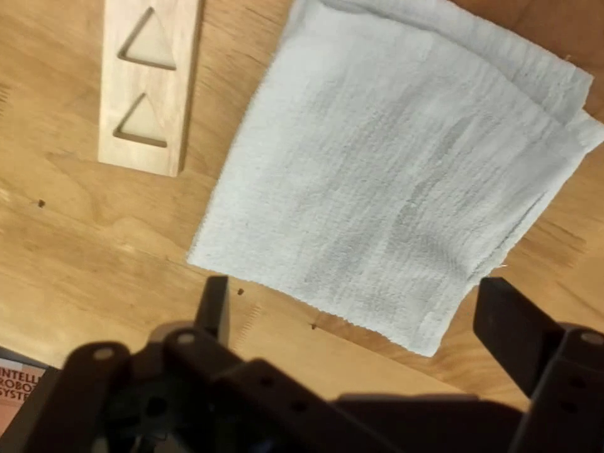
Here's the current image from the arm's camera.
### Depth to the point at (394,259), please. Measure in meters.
Approximately 0.328 meters.

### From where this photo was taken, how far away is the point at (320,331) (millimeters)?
Approximately 370 millimeters.

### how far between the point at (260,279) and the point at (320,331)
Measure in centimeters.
Approximately 7.3 centimeters.

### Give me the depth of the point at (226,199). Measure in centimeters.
Approximately 30.7 centimeters.

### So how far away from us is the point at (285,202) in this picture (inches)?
Approximately 12.3 inches.

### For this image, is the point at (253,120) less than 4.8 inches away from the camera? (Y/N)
N.

